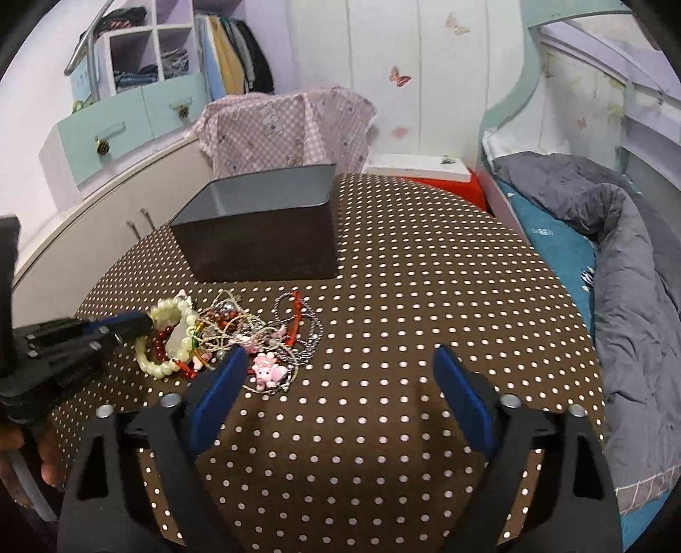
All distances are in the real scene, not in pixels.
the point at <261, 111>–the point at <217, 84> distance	15 inches
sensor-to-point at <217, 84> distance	33 inches
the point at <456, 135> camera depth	49 inches
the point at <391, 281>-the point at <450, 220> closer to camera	The point at <391, 281>
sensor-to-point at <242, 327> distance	7 inches
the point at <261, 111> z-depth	31 inches
